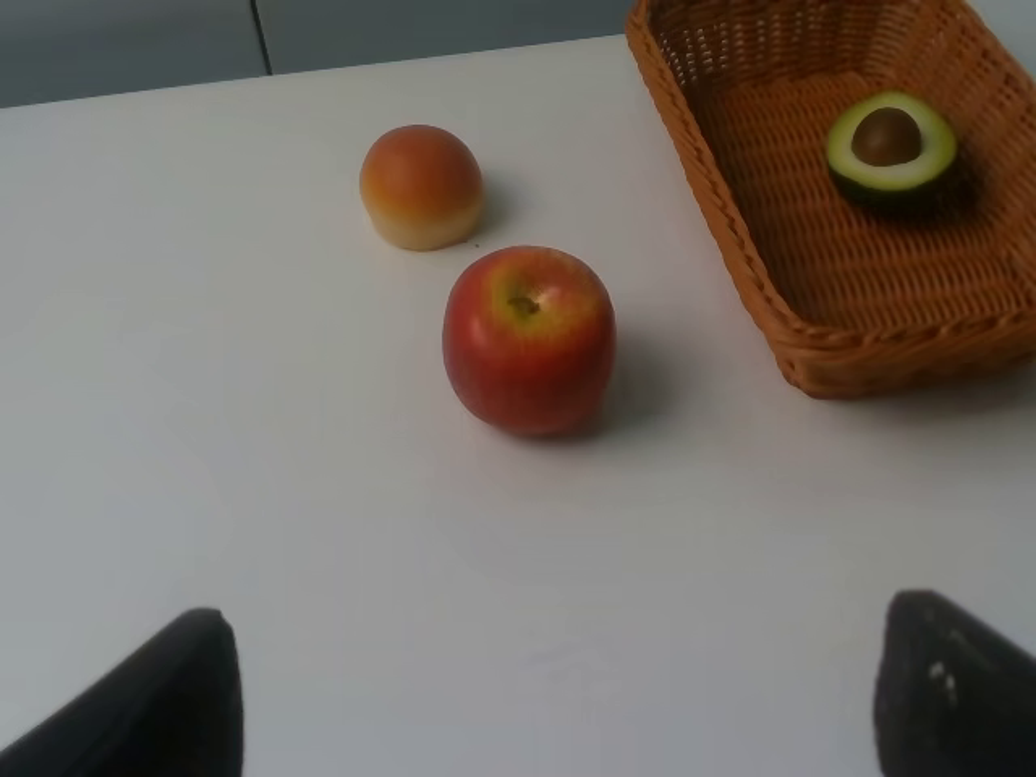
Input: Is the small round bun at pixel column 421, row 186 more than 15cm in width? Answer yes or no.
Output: No
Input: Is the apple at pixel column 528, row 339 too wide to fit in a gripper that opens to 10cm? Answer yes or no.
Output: No
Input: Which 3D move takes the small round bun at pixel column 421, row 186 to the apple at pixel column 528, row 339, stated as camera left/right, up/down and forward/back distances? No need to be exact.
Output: 6cm right, 9cm down and 10cm back
